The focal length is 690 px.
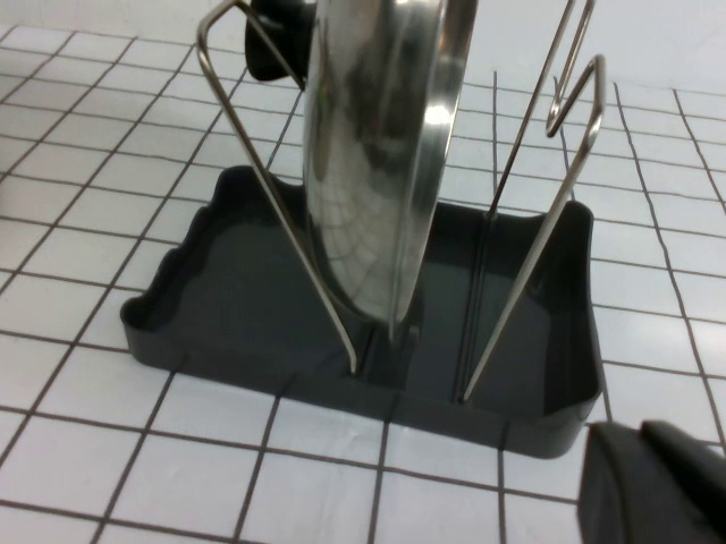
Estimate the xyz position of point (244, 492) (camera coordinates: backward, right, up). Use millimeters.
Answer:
(-272, -46, -81)

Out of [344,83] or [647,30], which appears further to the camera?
[647,30]

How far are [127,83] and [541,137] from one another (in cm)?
30.0

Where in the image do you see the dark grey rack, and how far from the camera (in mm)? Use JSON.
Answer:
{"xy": [228, 306], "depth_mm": 345}

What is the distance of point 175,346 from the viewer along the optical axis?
0.30 metres

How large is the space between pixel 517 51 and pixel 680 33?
118 mm

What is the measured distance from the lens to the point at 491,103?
0.52 m

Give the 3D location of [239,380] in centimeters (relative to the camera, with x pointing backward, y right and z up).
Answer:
(-30.5, -5.4, -4.1)

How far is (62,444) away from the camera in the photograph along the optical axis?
11.10 inches

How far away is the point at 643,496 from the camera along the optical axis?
89 millimetres

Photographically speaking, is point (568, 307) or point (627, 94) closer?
point (568, 307)

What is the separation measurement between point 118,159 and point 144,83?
0.10 meters

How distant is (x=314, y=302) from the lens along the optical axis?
35.2cm

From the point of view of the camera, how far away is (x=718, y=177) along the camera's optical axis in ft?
1.55

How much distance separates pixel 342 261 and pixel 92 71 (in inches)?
14.73

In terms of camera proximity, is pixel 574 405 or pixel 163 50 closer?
pixel 574 405

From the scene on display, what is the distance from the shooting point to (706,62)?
530mm

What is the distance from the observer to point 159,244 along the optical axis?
37.8 cm

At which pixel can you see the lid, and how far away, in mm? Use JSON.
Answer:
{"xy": [380, 146], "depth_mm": 188}
